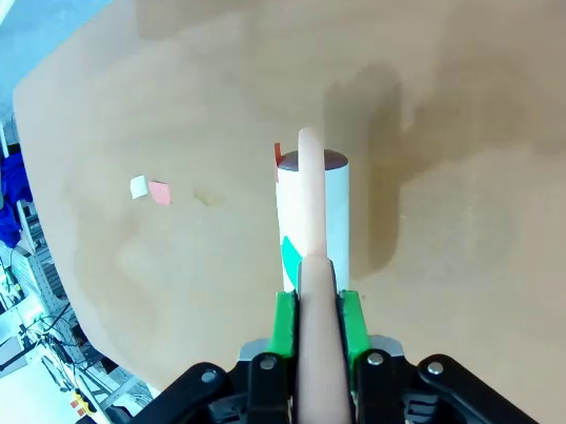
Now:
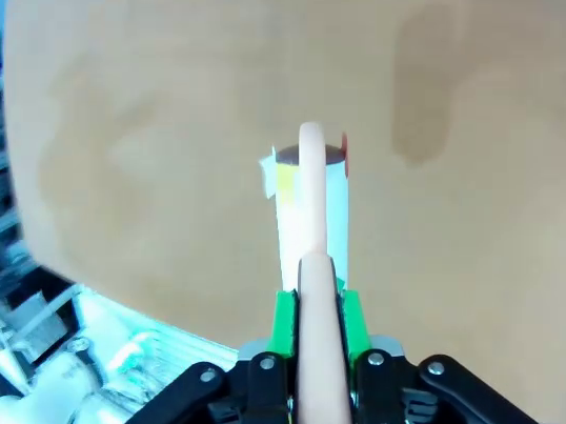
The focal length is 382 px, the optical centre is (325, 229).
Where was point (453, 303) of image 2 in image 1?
out of view
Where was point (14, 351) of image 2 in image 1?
[107, 411]
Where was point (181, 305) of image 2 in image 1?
hidden
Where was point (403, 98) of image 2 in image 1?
[373, 183]
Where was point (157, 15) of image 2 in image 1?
[115, 118]
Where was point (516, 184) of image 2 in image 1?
[559, 285]
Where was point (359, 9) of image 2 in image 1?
[290, 70]
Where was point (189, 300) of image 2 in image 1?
hidden
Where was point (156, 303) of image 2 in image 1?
hidden
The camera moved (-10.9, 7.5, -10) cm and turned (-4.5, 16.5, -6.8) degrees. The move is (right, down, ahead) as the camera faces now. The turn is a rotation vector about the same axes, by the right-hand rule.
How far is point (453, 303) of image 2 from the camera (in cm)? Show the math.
Same point in image 1: out of view, so can't triangulate
Depth by eye ≈ 41.4 cm
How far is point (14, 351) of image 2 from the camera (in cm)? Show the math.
Same point in image 1: (107, 411)
Lens distortion: too large to triangulate
Depth by eye ≈ 135.7 cm
